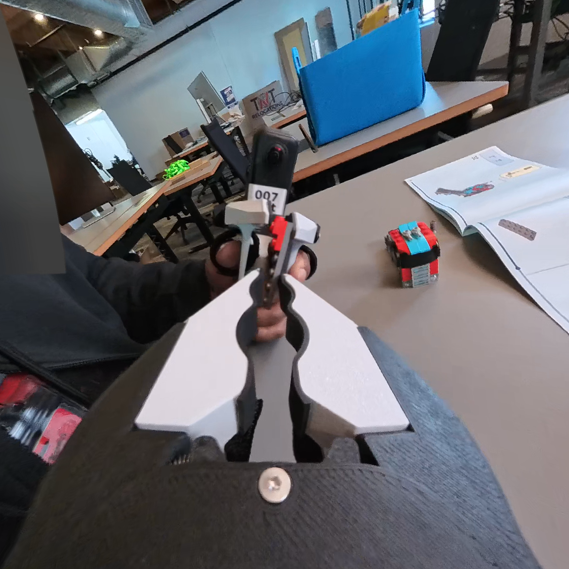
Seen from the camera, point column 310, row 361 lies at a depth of 81 mm.
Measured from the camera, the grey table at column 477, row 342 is 208 mm away.
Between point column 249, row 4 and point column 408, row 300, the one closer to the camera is point column 408, row 300.
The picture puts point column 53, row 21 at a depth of 4192 mm.
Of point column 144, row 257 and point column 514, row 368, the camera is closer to point column 514, row 368.
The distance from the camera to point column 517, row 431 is 158 mm.
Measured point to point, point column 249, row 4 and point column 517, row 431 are 6969 mm apart.
